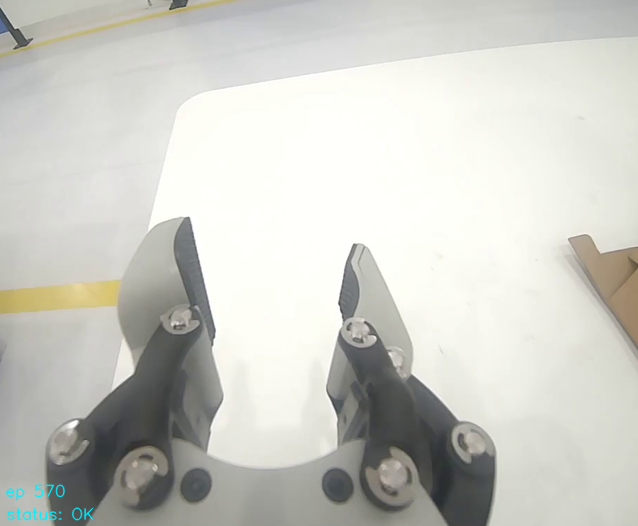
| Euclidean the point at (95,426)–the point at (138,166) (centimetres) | 164.0 |
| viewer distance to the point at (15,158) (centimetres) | 156.2 |
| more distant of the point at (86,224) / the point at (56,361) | point at (86,224) |
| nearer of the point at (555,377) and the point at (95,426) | point at (95,426) |
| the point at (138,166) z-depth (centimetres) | 143.1 |
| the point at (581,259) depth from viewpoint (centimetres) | 31.5 |
